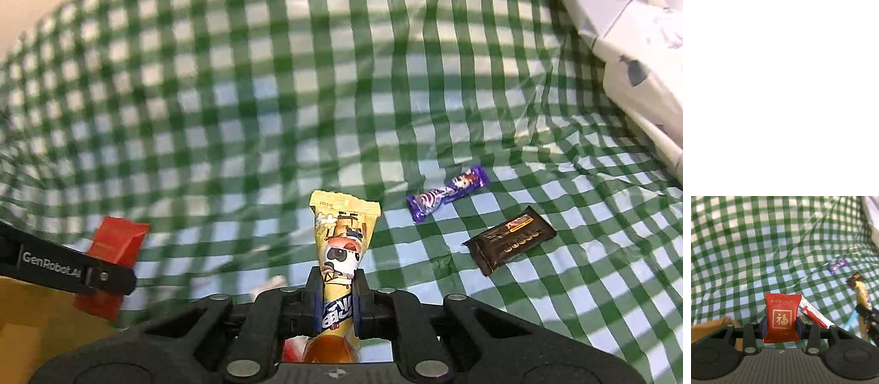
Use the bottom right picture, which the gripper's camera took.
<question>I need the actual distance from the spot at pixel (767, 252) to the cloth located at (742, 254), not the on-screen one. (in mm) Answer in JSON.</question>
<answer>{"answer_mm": 105}</answer>
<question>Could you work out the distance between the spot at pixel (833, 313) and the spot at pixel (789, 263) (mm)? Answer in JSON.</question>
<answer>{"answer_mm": 271}</answer>
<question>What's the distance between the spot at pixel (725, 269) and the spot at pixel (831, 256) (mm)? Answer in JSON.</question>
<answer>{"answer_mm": 503}</answer>
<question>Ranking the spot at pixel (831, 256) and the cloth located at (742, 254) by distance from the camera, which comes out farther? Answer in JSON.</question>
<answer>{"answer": "spot at pixel (831, 256)"}</answer>
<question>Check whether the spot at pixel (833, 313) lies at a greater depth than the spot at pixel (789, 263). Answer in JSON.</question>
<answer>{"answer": false}</answer>
